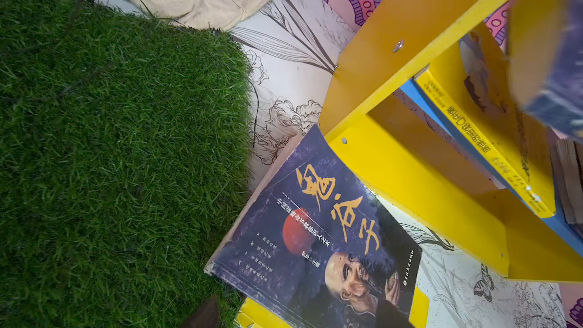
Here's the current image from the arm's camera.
**Is the turf lost if only the right half of the frame is kept?**
yes

**In a left-right mirrored copy of the photo, which side of the yellow book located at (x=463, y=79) is the turf on, left or right?**
right

**To centre the yellow book in the next shot, should the wrist yaw left or right?**
right

